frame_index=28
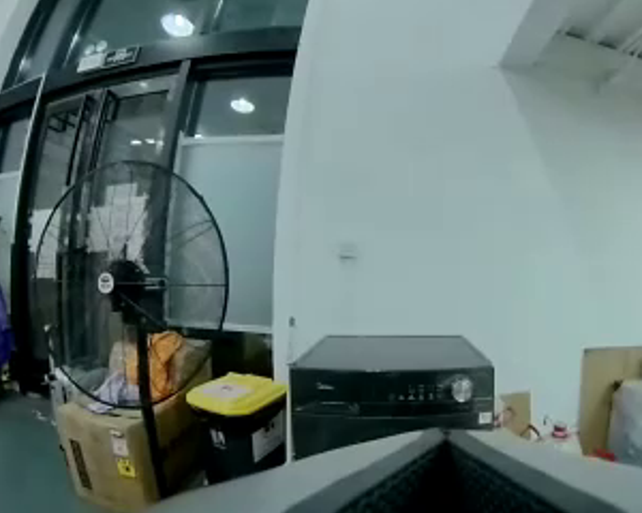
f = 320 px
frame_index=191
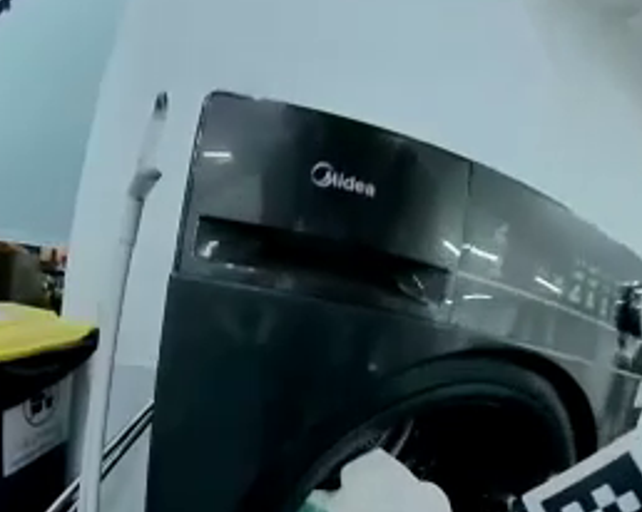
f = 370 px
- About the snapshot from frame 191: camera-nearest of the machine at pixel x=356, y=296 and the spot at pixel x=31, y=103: machine at pixel x=356, y=296
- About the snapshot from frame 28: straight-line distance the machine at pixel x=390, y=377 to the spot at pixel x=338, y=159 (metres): 1.2
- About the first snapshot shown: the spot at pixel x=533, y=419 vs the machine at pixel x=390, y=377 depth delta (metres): 0.6
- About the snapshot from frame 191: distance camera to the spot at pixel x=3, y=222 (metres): 1.1
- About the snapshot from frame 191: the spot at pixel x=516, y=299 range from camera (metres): 0.3
